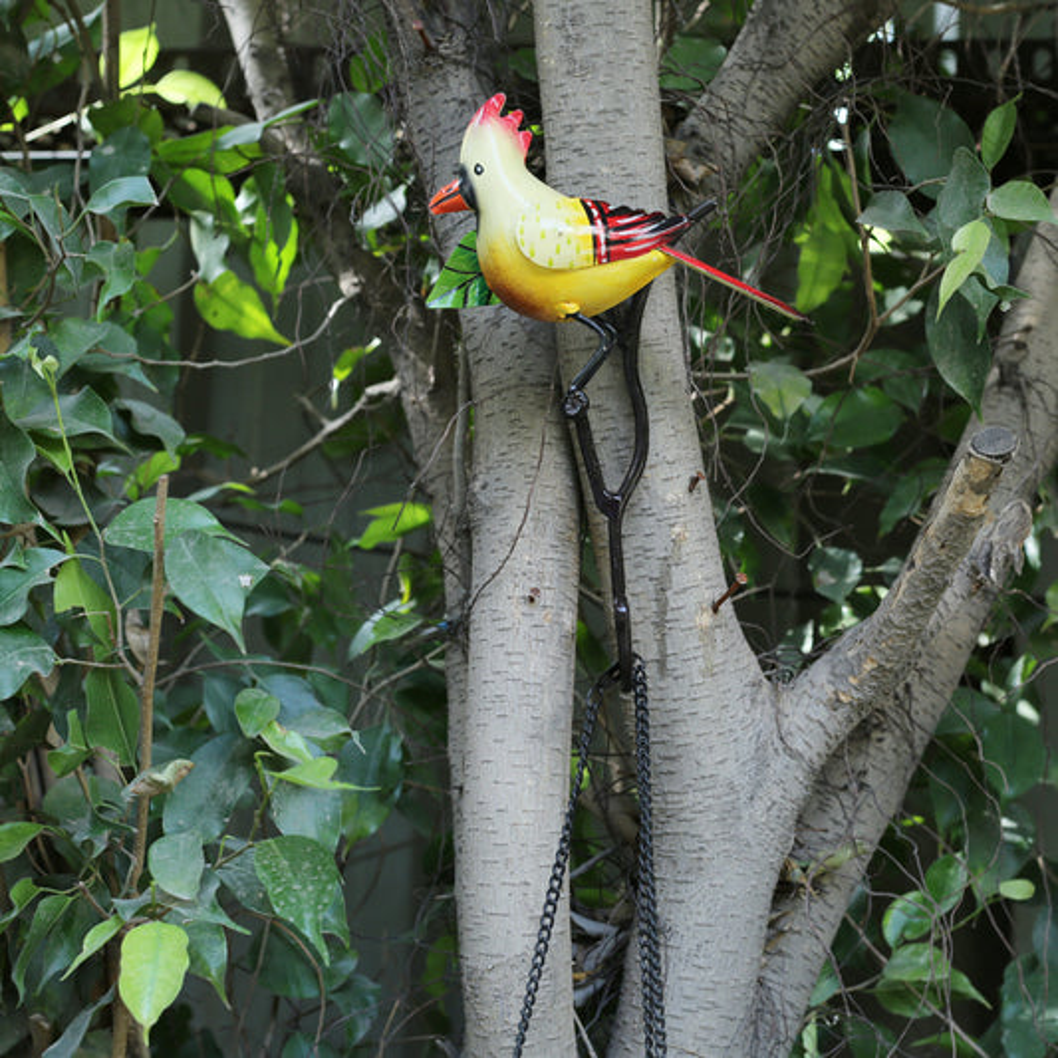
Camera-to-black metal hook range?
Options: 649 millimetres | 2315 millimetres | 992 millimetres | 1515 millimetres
992 millimetres
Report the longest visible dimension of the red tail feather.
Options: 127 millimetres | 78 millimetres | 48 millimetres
78 millimetres
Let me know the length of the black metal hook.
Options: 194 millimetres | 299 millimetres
194 millimetres
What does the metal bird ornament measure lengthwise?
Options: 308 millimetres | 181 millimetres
181 millimetres
